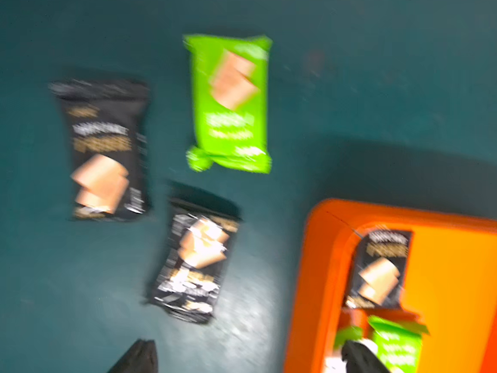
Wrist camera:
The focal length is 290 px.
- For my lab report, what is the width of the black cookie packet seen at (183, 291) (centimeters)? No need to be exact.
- roughly 4 centimeters
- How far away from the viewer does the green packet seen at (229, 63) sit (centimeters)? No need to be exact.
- Maybe 18 centimeters.
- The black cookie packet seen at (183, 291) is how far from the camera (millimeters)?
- Roughly 194 millimeters from the viewpoint.
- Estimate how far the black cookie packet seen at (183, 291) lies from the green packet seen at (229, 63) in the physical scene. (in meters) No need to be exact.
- 0.14 meters
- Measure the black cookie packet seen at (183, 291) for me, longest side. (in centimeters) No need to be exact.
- I'd guess 7 centimeters.
